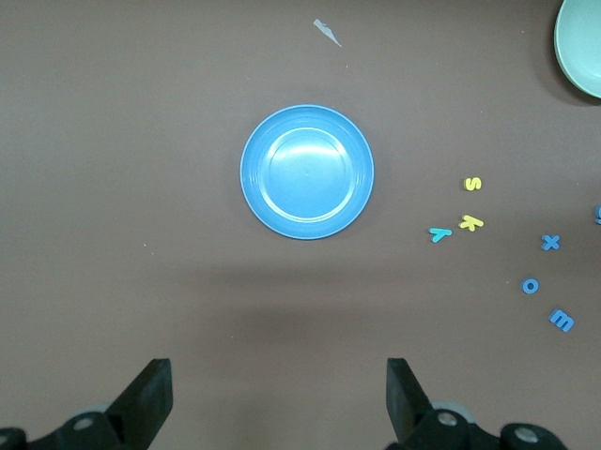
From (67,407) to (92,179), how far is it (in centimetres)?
38.2

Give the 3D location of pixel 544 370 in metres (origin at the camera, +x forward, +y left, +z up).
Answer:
(0.605, -0.404, -0.238)

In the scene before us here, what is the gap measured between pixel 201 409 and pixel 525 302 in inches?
22.19

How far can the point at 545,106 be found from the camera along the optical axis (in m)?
0.557

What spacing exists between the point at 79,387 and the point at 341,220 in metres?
0.511

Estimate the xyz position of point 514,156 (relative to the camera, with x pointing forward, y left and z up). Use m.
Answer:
(0.564, -0.329, 0.114)

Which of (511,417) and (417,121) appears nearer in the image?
(417,121)

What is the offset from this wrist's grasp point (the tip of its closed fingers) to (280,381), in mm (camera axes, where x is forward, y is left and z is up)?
(435, 28, -189)

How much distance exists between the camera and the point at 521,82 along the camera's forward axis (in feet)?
1.811

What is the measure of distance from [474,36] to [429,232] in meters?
0.305

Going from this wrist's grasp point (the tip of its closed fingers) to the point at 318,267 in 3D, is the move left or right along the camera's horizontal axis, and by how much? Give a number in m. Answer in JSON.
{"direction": "right", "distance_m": 0.035}

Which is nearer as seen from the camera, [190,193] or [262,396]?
[190,193]

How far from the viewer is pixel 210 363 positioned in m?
0.595

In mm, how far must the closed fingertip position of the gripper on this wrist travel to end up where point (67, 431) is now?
85

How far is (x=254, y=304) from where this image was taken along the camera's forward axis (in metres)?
0.584

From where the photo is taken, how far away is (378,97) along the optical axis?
552 millimetres

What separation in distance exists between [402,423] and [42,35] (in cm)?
68.5

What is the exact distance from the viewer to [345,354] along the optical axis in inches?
23.46

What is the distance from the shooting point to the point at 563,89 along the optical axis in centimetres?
55.4

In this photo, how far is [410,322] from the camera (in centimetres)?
59.1

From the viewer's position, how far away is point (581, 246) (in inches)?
22.91

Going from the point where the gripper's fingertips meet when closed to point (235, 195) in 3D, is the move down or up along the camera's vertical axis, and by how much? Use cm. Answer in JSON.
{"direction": "up", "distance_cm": 11.5}

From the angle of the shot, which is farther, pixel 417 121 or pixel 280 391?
pixel 280 391

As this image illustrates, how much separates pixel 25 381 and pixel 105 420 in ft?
2.161

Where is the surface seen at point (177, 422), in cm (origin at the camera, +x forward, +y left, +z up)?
(60.5, 21.2, -32.5)
